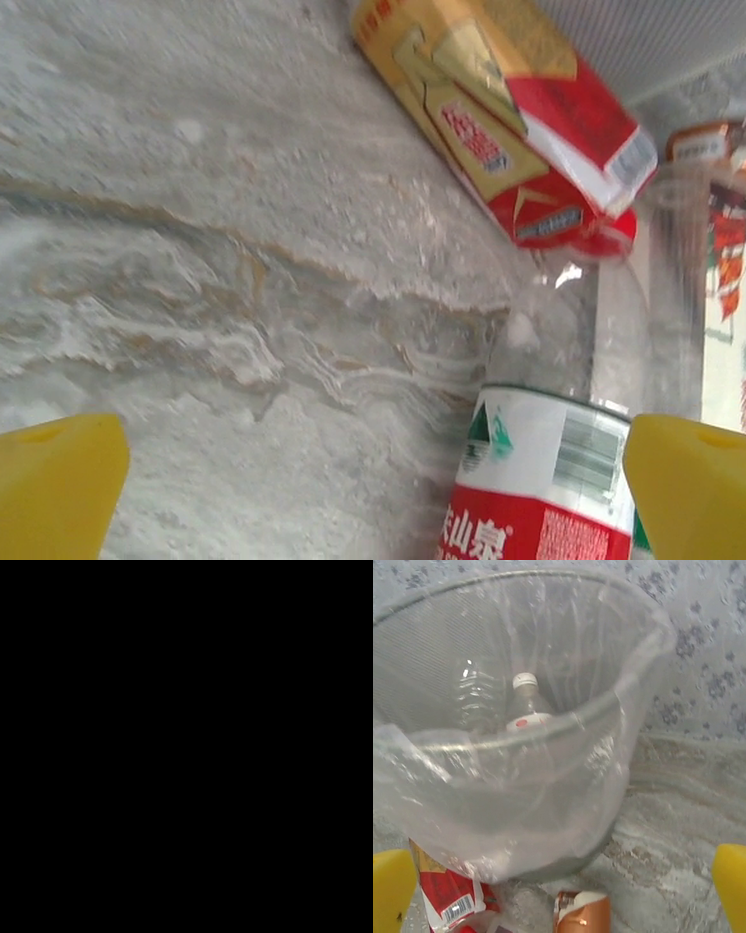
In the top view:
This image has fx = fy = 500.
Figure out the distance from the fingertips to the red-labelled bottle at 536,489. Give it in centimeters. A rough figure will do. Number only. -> 11
